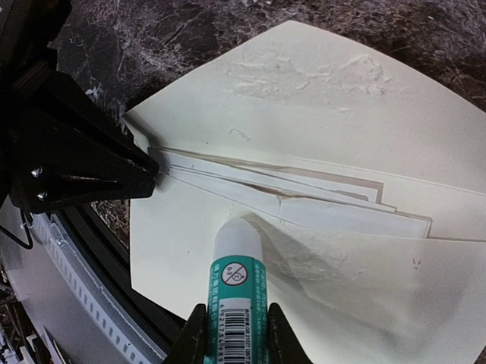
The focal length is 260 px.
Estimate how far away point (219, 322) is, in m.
0.078
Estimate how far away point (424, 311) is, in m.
0.084
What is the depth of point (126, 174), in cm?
12.2
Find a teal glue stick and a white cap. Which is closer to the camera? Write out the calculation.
Teal glue stick: at (237, 303), depth ~ 8.2 cm
White cap: at (237, 239), depth ~ 10.5 cm
Comparison: 8.2 < 10.5
Closer: teal glue stick
